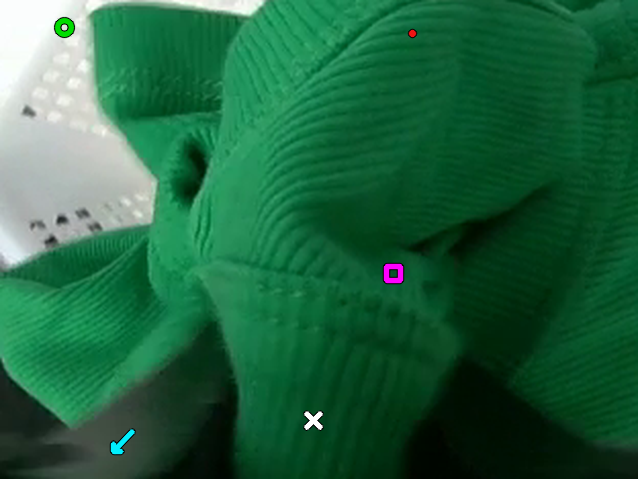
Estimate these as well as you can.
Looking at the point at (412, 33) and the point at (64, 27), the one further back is the point at (64, 27).
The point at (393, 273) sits 9.7 cm from the camera.
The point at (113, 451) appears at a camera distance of 7.5 cm.
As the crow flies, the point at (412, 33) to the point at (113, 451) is 5.9 cm.
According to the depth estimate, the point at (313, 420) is 8.7 cm from the camera.
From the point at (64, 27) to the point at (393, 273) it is 31.7 cm.
